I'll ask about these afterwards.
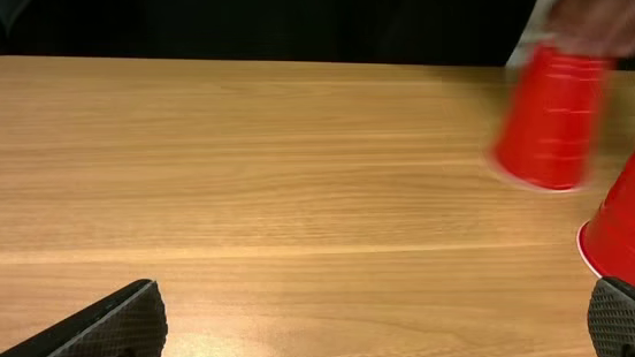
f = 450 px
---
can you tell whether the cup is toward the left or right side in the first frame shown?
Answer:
Right.
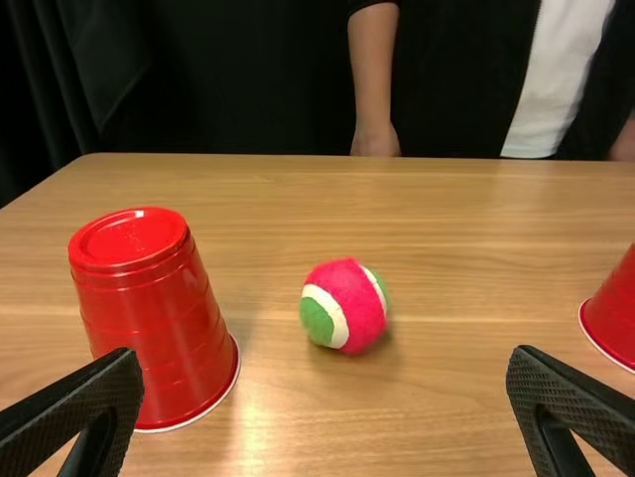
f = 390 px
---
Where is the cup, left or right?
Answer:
Left.
